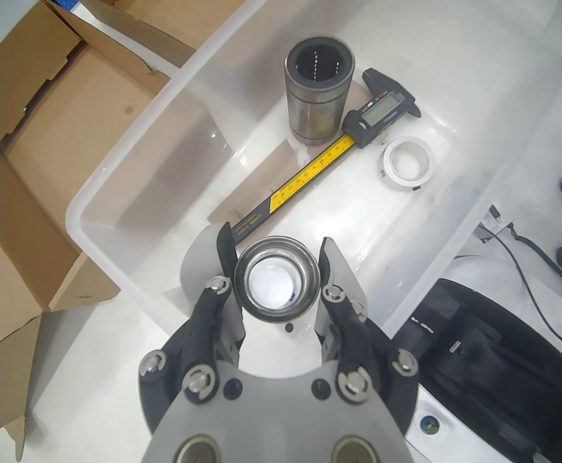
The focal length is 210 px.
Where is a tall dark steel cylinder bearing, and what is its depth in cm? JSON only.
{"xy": [318, 89], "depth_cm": 14.5}
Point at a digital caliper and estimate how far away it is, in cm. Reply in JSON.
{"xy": [327, 151], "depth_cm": 20.5}
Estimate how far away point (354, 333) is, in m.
0.077
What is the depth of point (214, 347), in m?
0.074
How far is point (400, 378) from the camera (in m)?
0.066
